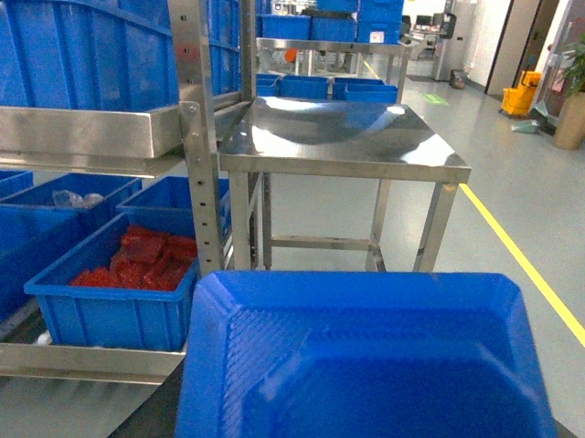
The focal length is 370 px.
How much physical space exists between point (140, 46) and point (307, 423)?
0.799 metres

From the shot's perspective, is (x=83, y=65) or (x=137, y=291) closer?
(x=83, y=65)

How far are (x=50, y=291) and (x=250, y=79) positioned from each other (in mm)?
869

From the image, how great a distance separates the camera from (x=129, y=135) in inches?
22.40

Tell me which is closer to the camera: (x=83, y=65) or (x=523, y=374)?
(x=523, y=374)

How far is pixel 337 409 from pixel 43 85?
67.4 centimetres

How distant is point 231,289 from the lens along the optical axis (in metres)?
0.081

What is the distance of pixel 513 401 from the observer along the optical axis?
61 millimetres

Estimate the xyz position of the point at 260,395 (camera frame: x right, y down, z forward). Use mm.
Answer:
(-7, 29, 63)

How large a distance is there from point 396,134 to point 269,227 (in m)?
0.743

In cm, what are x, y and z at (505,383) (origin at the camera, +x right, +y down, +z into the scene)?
(3.5, 2.7, 6.3)

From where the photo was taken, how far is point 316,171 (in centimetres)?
81.1

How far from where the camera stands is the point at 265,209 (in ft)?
4.990

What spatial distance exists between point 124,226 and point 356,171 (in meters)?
0.823

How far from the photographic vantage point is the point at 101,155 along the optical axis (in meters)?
0.586

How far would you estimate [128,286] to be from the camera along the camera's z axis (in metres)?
0.984

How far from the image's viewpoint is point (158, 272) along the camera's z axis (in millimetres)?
1044

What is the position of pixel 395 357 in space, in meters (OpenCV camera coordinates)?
(0.017, 0.023, 0.066)

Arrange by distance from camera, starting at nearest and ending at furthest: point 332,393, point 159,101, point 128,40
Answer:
point 332,393 → point 128,40 → point 159,101

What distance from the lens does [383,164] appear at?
0.801 meters

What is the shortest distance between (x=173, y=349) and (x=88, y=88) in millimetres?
598

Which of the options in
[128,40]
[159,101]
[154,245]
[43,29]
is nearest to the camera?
[43,29]
